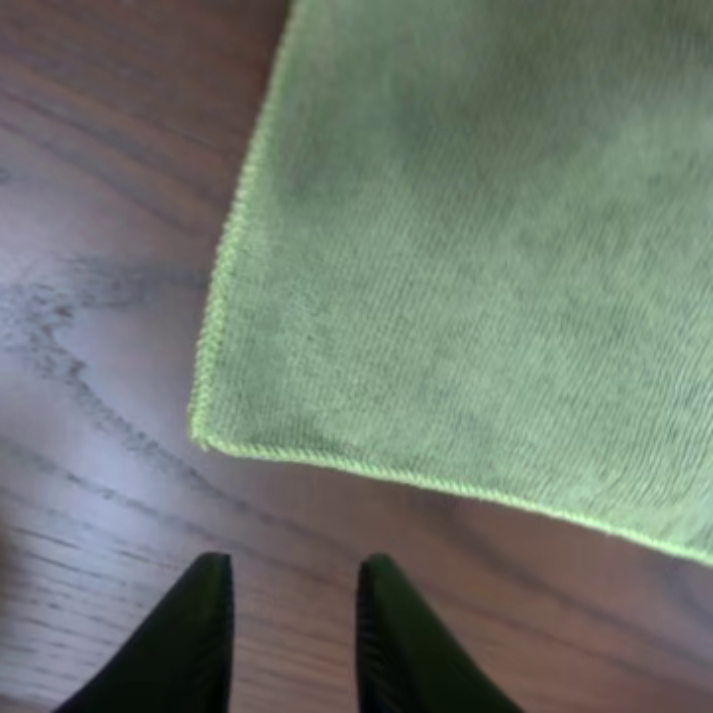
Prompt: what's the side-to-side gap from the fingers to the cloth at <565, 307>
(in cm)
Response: Right by 8 cm.

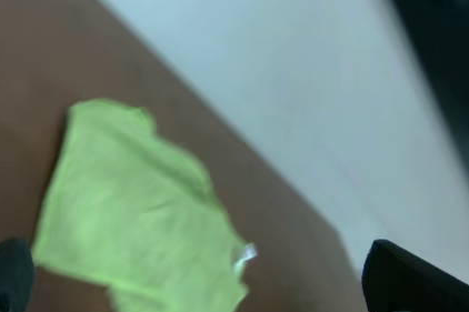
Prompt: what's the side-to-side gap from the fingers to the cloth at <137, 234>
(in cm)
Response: Left by 6 cm.

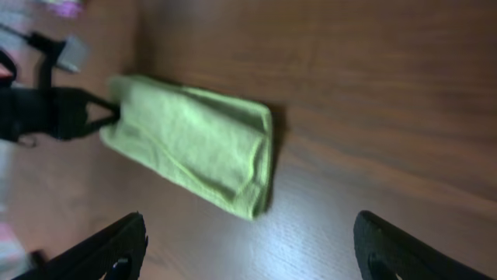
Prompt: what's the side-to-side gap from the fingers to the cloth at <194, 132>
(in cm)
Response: Left by 6 cm.

